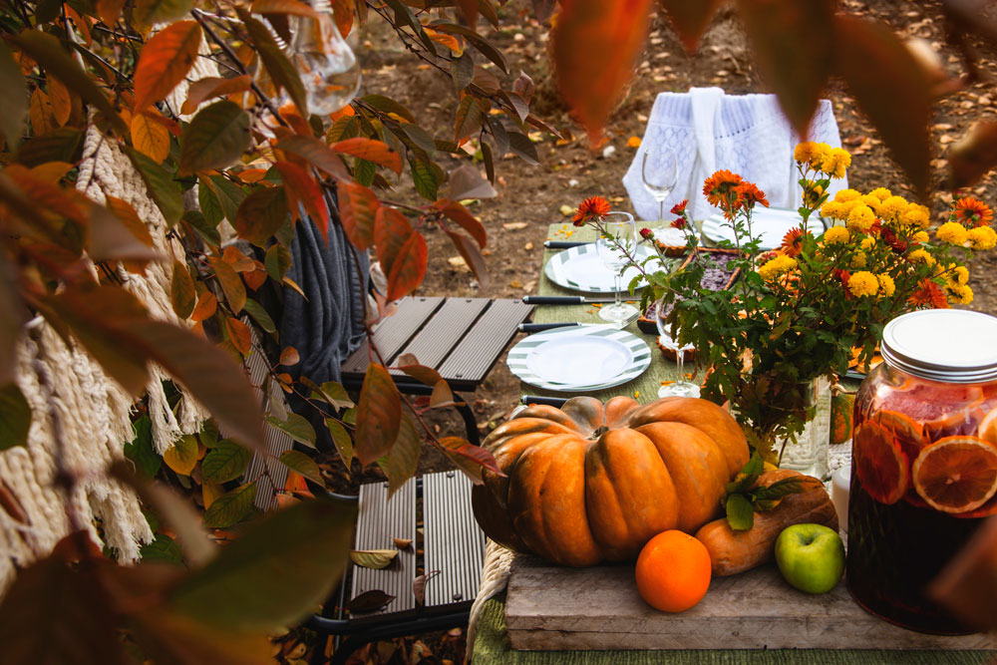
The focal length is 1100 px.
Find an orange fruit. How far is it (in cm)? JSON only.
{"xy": [673, 571], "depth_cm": 115.7}
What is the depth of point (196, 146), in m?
0.877
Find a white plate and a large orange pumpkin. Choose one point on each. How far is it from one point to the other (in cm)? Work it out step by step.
White plate: pixel (579, 358), depth: about 175.2 cm
Large orange pumpkin: pixel (605, 475), depth: about 120.4 cm
Difference across the image: about 11.6 cm
Depth difference = 175.2 - 120.4 = 54.8 cm
Total distance = sqrt(difference across the image^2 + depth difference^2) = sqrt(11.6^2 + 54.8^2) = 56.0 cm
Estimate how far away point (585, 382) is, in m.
1.682
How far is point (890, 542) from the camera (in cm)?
113.5
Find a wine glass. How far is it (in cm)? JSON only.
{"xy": [617, 260], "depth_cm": 183.1}
